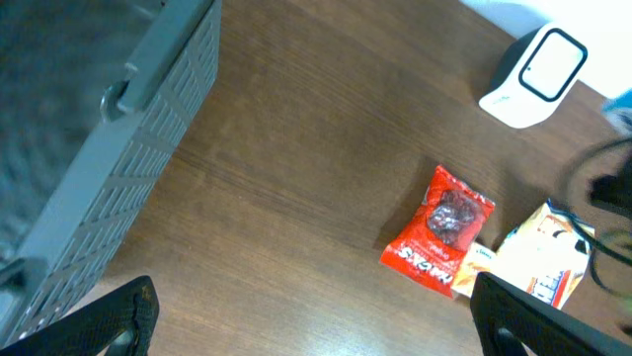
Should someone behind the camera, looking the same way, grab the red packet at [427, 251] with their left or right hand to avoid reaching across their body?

Right.

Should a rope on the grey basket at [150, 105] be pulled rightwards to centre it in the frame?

Yes.

